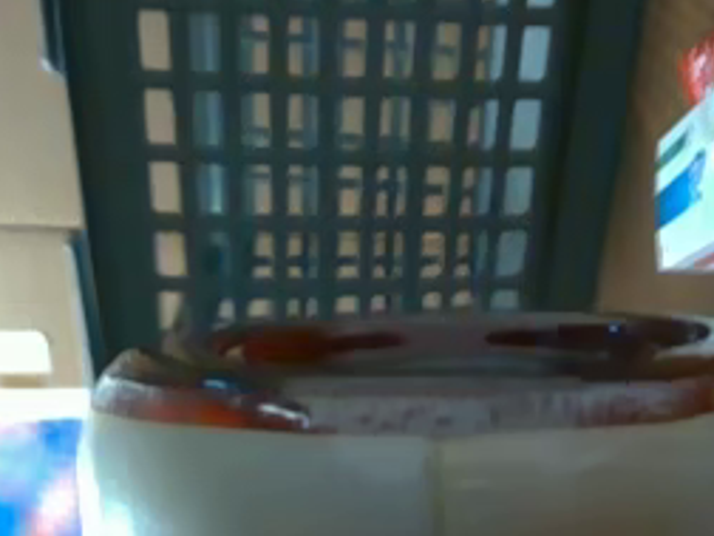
Given 40 in, is the spot at pixel (477, 239) nearer the camera than that? Write 1 for yes and 0 for no.
Answer:
1
For this photo, is the spot at pixel (310, 242) or the spot at pixel (111, 443) closer to the camera?
Answer:
It looks like the spot at pixel (111, 443) is nearer.
How far do you reckon the spot at pixel (432, 276) is from the spot at pixel (477, 239) in inches?
Answer:
Around 1.3 in.
What's the camera's distance to the spot at pixel (432, 276) in inches?
Answer:
19.9 in.
depth from camera for the spot at pixel (298, 299)
Use inches.
Answer:
19.6 in, roughly.
